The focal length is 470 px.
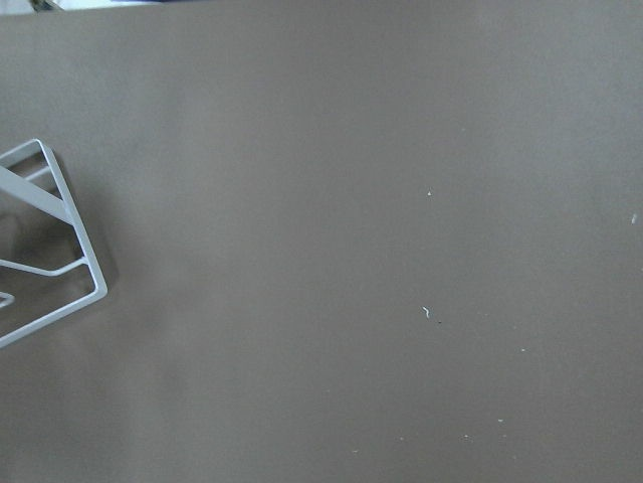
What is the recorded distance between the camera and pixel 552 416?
10.75 inches

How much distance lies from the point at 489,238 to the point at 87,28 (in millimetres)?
330

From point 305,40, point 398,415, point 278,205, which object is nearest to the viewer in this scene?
point 398,415

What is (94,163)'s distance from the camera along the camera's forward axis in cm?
32.7

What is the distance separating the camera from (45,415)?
29.2 cm

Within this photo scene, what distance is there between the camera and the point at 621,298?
285mm

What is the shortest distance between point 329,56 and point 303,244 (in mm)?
137

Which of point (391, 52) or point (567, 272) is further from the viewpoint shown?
point (391, 52)

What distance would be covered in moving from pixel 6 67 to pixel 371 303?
32.2 centimetres

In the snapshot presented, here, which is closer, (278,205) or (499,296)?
(499,296)

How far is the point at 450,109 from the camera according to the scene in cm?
31.9

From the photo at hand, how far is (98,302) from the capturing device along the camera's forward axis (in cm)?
30.5

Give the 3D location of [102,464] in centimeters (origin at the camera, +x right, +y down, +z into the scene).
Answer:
(-13.3, 13.4, 28.3)

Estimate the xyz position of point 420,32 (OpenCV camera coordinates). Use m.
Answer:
(0.070, -0.150, 0.332)

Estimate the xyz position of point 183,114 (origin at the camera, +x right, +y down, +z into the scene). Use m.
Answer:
(-0.098, -0.092, 0.331)

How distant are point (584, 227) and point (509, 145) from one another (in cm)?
7.1

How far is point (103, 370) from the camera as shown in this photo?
296 millimetres

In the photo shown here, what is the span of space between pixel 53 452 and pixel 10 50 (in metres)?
0.29

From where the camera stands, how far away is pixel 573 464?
0.27 m

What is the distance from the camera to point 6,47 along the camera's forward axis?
1.157 ft

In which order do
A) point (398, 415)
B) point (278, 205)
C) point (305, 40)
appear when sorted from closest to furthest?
1. point (398, 415)
2. point (278, 205)
3. point (305, 40)

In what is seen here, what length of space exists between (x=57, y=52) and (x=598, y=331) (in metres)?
0.42

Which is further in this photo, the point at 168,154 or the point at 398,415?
the point at 168,154
